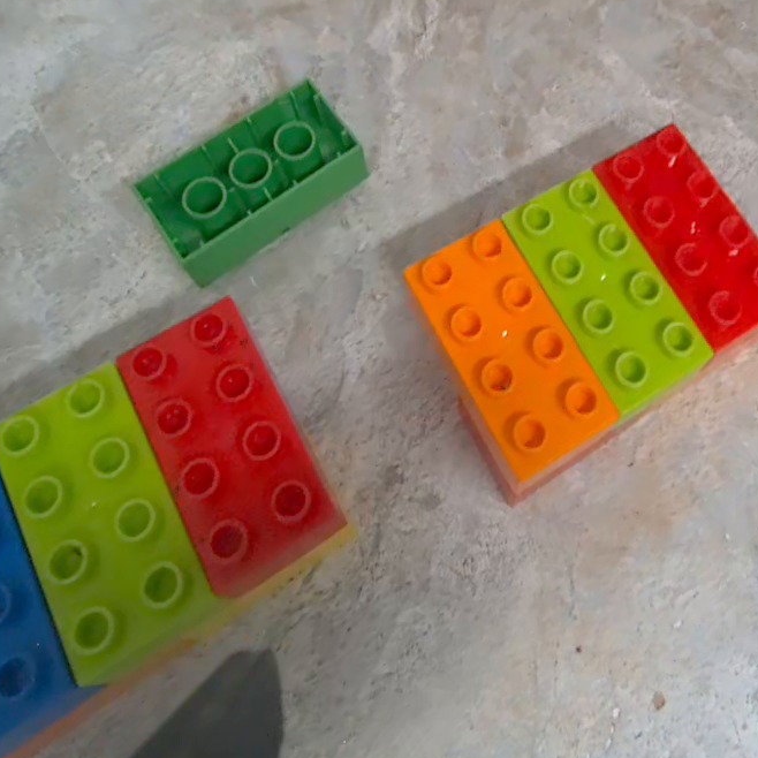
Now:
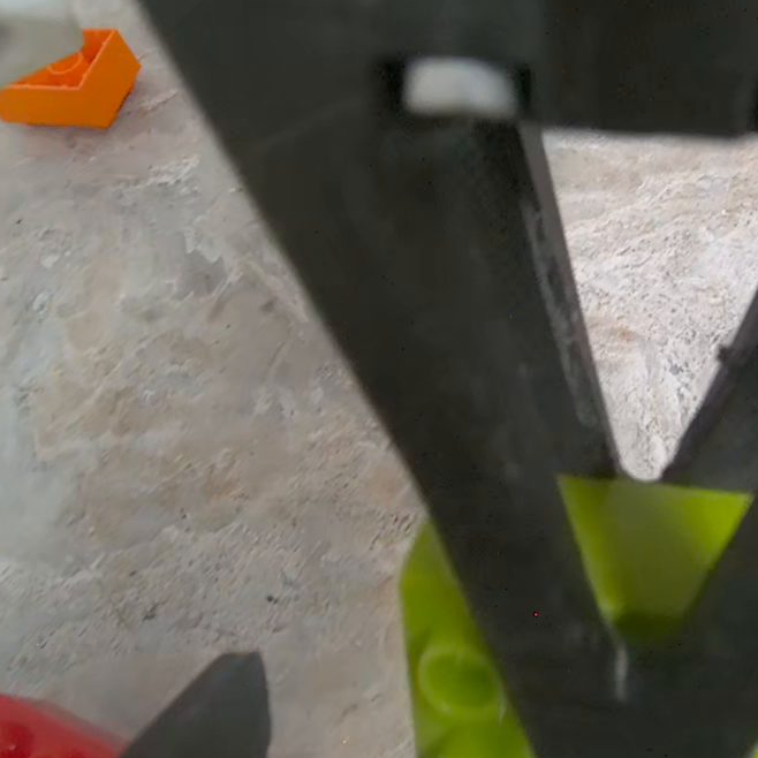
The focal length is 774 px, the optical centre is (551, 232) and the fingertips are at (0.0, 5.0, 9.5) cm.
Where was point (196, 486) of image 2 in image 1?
[754, 107]
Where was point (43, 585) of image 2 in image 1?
[636, 89]
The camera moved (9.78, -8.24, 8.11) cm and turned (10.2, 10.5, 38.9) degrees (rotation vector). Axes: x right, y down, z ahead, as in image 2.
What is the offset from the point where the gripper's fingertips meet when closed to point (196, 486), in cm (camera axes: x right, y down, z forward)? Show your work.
Match in image 1: (754, 107)
Lens distortion: small
Corrected for the turn = (754, 107) rotated by (-10.2, -10.5, -38.9) degrees = (542, 188)
Parallax in x = 542 − 196 = 346 px
Pixels from centre = 542 − 551 = -9 px
Depth = (focal length × move right − pixels from centre × move ahead) ÷ parallax = (774 × 9.78 − (-9) × 8.11) ÷ 346 = (7569.72 − (-72.99)) ÷ 346 = 7642.71 ÷ 346 = 22.1 cm
Right of the camera ≈ -10.1 cm
Down from the camera ≈ 6.8 cm
From the fingertips = (right, down, depth) − fingertips = (-10.1, 6.8, 22.1) − (0.0, 5.0, 9.5) = (-10.1, 1.8, 12.6) cm
Between the fingers? no
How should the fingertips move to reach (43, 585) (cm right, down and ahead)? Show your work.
Match in image 1: (636, 89)
Lens distortion: small
Corrected for the turn = (636, 89) rotated by (-10.2, -10.5, -38.9) degrees = (441, 243)
Parallax in x = 441 − 43 = 398 px
Pixels from centre = 441 − 551 = -110 px
Depth = (focal length × move right − pixels from centre × move ahead) ÷ parallax = (774 × 9.78 − (-110) × 8.11) ÷ 398 = (7569.72 − (-892.1)) ÷ 398 = 8461.82 ÷ 398 = 21.3 cm
Right of the camera ≈ -14.0 cm
Down from the camera ≈ 9.1 cm
From the fingertips = (right, down, depth) − fingertips = (-14.0, 9.1, 21.3) − (0.0, 5.0, 9.5) = (-14.0, 4.1, 11.8) cm
Between the fingers? no
